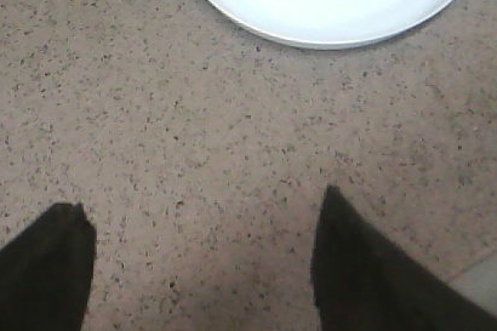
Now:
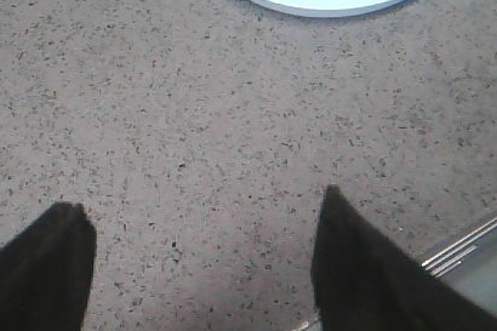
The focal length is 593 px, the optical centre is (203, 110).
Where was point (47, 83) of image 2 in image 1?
[44, 115]
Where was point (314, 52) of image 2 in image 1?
[313, 85]
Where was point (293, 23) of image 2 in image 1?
[293, 54]
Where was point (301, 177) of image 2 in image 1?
[300, 216]
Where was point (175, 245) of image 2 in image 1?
[173, 288]
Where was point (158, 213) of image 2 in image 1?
[156, 254]
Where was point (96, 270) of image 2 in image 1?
[94, 314]
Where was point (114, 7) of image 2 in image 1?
[111, 36]
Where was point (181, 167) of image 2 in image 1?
[179, 206]
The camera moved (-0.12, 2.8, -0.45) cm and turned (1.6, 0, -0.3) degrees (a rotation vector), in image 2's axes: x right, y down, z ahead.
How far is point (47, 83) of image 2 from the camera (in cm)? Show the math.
In image 1: (44, 115)
Lens distortion: small
With the camera's turn undone = (44, 115) rotated by (-1.6, 0, 0.3) degrees = (44, 131)
Parallax in y = 131 - 83 = 48 px
Pixels from centre = 131 - 110 = 21 px
Depth = (focal length × move down - pixels from centre × move ahead) / parallax = (593 × 2.8 - 21 × (-0.45)) / 48 = (1660.4 - (-9.45)) / 48 = 1669.85 / 48 = 34.8 cm
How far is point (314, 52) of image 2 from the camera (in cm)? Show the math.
In image 1: (313, 85)
Lens distortion: small
With the camera's turn undone = (313, 85) rotated by (-1.6, 0, 0.3) degrees = (313, 102)
Parallax in y = 102 - 52 = 50 px
Pixels from centre = 102 - 110 = -8 px
Depth = (focal length × move down - pixels from centre × move ahead) / parallax = (593 × 2.8 - (-8) × (-0.45)) / 50 = (1660.4 - 3.6) / 50 = 1656.8 / 50 = 33.1 cm
